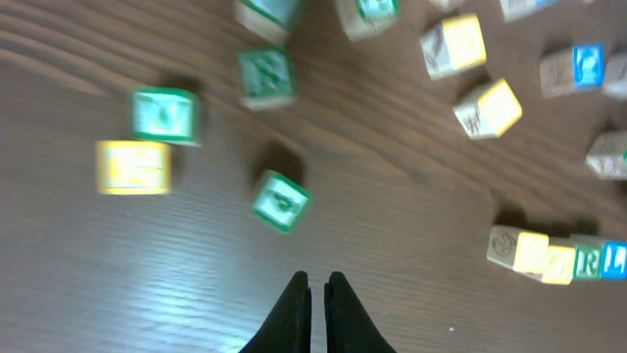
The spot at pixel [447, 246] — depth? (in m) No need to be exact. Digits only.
0.27
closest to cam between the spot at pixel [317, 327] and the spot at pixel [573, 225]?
spot at pixel [317, 327]
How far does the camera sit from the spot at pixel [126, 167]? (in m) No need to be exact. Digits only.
0.18
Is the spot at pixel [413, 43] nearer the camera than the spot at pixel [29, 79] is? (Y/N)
N.
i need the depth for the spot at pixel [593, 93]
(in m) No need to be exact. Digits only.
0.30
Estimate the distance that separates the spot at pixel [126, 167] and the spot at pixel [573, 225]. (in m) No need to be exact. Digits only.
0.38
